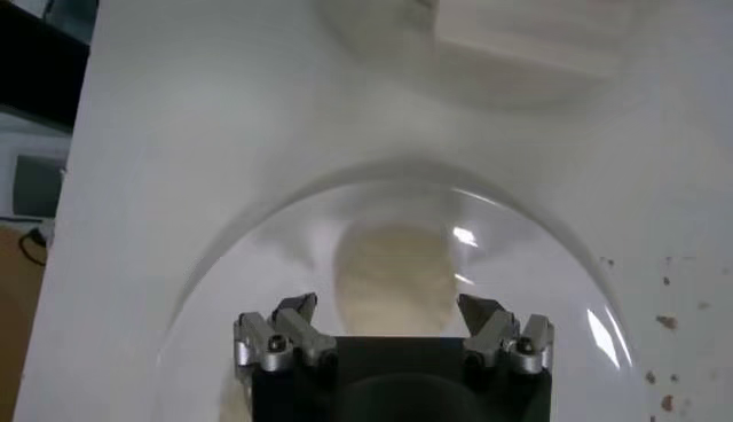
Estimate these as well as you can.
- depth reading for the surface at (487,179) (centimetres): 28.0
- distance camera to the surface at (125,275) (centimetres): 26.1
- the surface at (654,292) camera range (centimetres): 27.4
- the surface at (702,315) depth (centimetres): 27.3
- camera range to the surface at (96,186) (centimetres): 26.8
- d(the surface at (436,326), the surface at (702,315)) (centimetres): 19.8
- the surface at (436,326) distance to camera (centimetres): 26.0
